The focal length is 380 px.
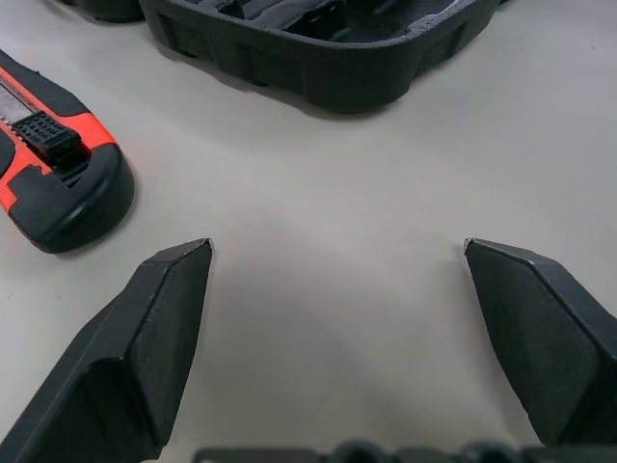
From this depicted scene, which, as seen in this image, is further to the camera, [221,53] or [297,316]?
[221,53]

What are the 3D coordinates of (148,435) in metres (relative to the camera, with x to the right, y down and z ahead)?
(-0.028, 0.036, 0.067)

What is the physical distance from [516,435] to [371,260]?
5.4cm

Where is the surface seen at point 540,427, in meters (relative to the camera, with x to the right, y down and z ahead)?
(0.043, 0.036, 0.069)

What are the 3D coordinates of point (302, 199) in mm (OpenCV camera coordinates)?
(-2, -11, 127)

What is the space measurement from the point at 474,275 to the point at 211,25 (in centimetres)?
13.4

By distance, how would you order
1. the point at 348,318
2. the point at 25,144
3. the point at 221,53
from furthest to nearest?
the point at 221,53 → the point at 25,144 → the point at 348,318

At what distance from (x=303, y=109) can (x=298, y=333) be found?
0.318ft

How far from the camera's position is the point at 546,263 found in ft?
0.24

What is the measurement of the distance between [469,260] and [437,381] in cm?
3.4

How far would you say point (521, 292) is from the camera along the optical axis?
7.6cm

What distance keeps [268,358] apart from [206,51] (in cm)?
13.8

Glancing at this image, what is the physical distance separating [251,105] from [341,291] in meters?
0.10

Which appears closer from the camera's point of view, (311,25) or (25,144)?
(25,144)

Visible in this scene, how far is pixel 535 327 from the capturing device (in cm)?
7.1

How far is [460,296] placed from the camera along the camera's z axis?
10.5 centimetres

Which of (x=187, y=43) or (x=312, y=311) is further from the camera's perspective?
(x=187, y=43)

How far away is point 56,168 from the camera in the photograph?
12.3 centimetres

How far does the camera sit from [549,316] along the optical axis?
68mm

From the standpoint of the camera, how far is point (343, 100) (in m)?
0.15

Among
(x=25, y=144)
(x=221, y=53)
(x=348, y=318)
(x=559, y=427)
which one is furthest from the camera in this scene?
(x=221, y=53)

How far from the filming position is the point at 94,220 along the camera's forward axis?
0.381 ft

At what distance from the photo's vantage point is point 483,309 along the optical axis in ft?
0.31
